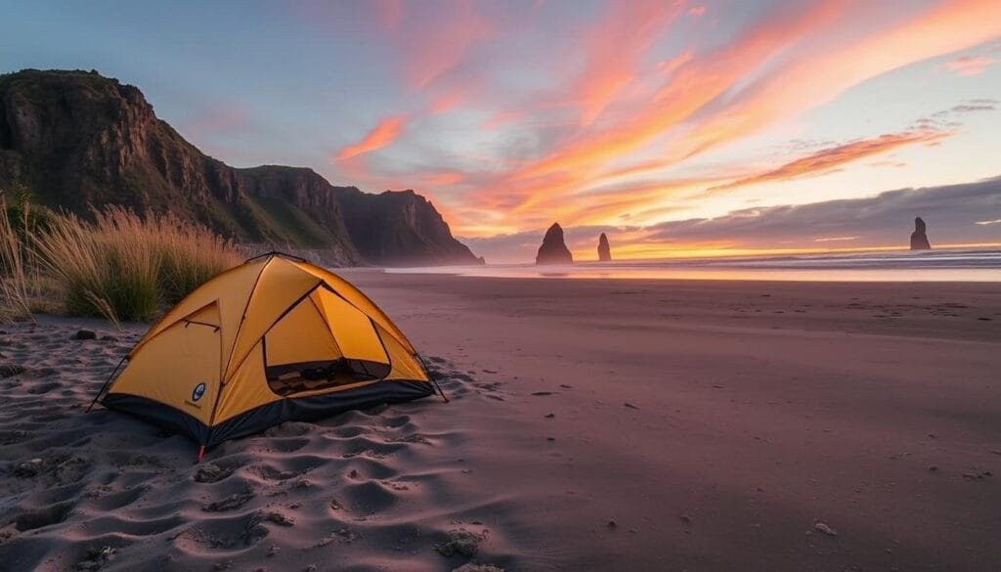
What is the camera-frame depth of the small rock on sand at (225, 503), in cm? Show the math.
Edge pixels: (206, 511), (254, 493)
Real size across the line of sight ~ 29.6 cm
Apparent size = sqrt((254 - 206)**2 + (511 - 493)**2) = 51 px
Focal length ~ 490 px
Depth = focal length * real size / apparent size = 490 * 29.6 / 51 = 284.4 cm
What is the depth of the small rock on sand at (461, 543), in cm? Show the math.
Edge pixels: (437, 545), (481, 548)
Real size across the line of sight ~ 20.6 cm
Apparent size = sqrt((481 - 437)**2 + (548 - 545)**2) = 44 px
Depth = focal length * real size / apparent size = 490 * 20.6 / 44 = 229.4 cm
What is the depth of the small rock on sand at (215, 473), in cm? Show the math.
Edge pixels: (194, 473), (232, 473)
Real size across the line of sight ~ 25.0 cm
Apparent size = 232 - 194 = 38 px
Depth = focal length * real size / apparent size = 490 * 25.0 / 38 = 322.4 cm
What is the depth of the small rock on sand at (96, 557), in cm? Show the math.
Edge pixels: (83, 571), (109, 545)
Real size across the line of sight ~ 17.6 cm
Apparent size = sqrt((109 - 83)**2 + (571 - 545)**2) = 37 px
Depth = focal length * real size / apparent size = 490 * 17.6 / 37 = 233.1 cm
